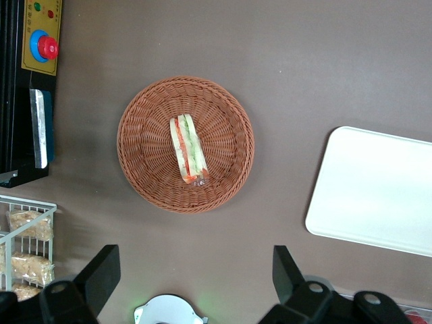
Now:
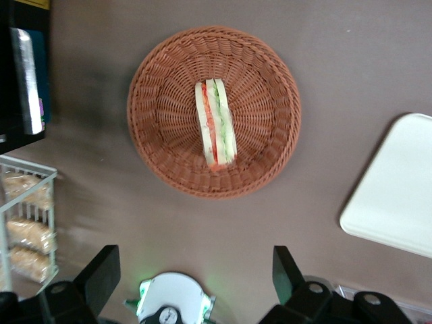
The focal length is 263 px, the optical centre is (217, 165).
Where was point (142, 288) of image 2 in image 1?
[136, 315]
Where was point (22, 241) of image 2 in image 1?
[22, 276]
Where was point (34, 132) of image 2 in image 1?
[42, 166]
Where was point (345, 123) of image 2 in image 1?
[293, 140]
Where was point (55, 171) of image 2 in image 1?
[54, 206]
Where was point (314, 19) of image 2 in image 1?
[254, 66]
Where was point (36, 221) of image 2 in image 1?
[36, 255]
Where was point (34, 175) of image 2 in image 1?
[37, 210]
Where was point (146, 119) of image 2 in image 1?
[133, 151]
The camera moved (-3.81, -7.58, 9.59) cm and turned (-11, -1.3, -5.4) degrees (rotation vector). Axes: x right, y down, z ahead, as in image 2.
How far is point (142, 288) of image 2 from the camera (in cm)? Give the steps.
Match in image 1: (136, 315)
Lens distortion: small
Without the rotation = (136, 315) rotated by (11, 1.3, 5.4) degrees = (138, 246)
Shift in y = 246 − 288 = -42 px
Pixels from centre = 246 − 165 = 81 px
Depth = (focal length × move down − pixels from centre × move ahead) ÷ shift = (263 × (-7.58) − 81 × 9.59) ÷ (-42) = (-1993.54 − 776.79) ÷ (-42) = -2770.33 ÷ (-42) = 66.0 cm
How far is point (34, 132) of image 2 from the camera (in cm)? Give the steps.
Match in image 1: (42, 166)
Lens distortion: small
Without the rotation = (42, 166) rotated by (11, 1.3, 5.4) degrees = (50, 99)
Shift in y = 99 − 132 = -33 px
Pixels from centre = 99 − 165 = -66 px
Depth = (focal length × move down − pixels from centre × move ahead) ÷ shift = (263 × (-7.58) − (-66) × 9.59) ÷ (-33) = (-1993.54 − (-632.94)) ÷ (-33) = -1360.6 ÷ (-33) = 41.2 cm
